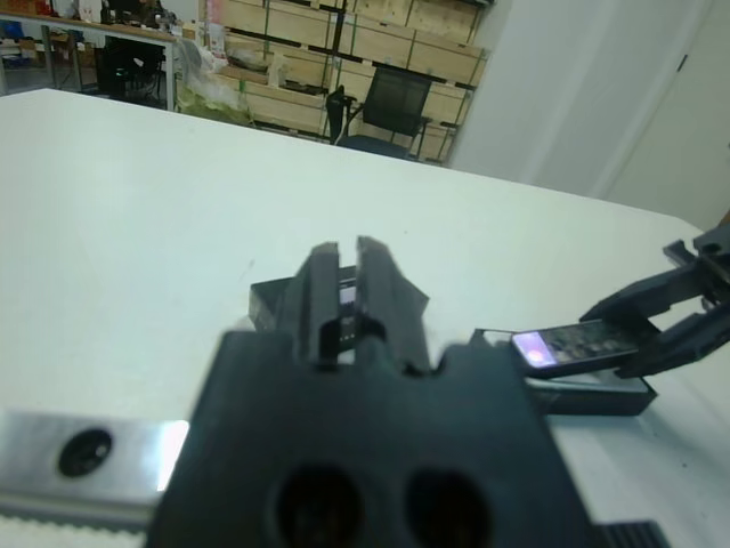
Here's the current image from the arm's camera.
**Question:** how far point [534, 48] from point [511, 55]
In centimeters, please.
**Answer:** 13.4 centimeters

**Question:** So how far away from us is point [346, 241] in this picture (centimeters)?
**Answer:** Point [346, 241] sits about 34.0 centimeters away.

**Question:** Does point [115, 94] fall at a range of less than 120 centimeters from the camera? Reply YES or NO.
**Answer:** NO

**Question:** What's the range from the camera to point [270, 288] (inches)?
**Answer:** Depth: 8.1 inches.

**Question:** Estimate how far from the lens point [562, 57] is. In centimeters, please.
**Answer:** 207.4 centimeters or so.

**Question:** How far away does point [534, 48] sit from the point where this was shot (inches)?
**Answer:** About 82.1 inches from the camera.

